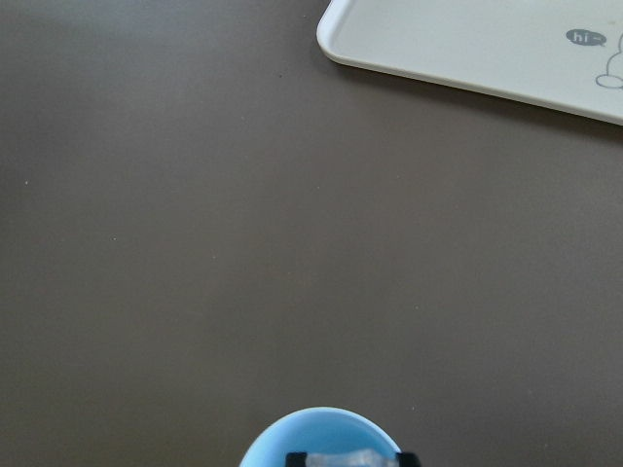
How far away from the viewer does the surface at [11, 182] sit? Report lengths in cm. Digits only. 38.5
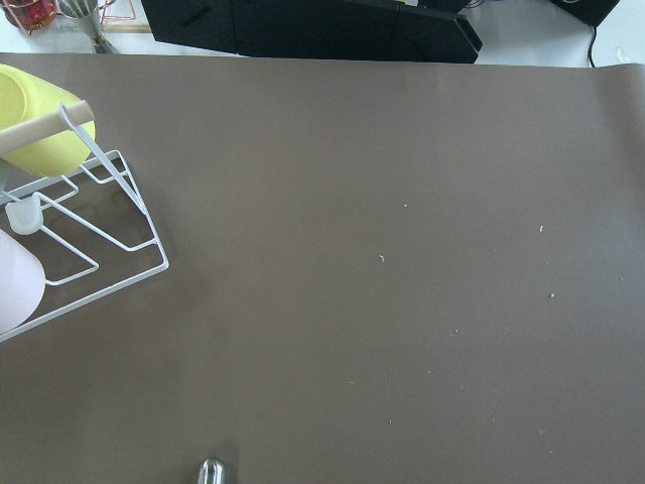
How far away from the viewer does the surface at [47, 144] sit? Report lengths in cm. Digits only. 35.1
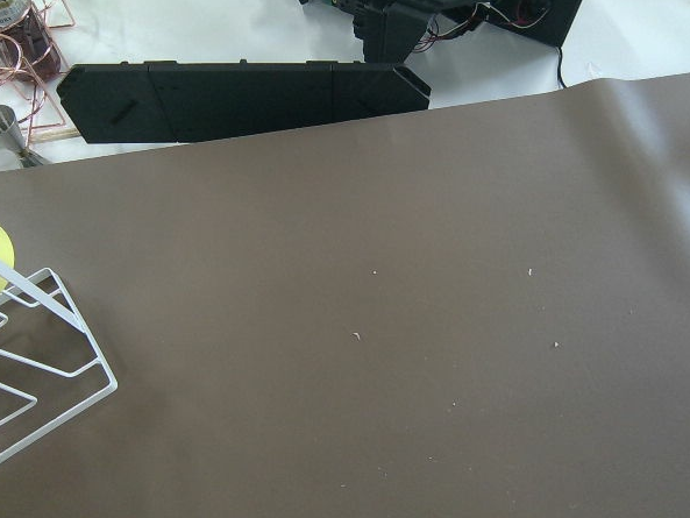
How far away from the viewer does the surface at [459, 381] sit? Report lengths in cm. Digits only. 47.0
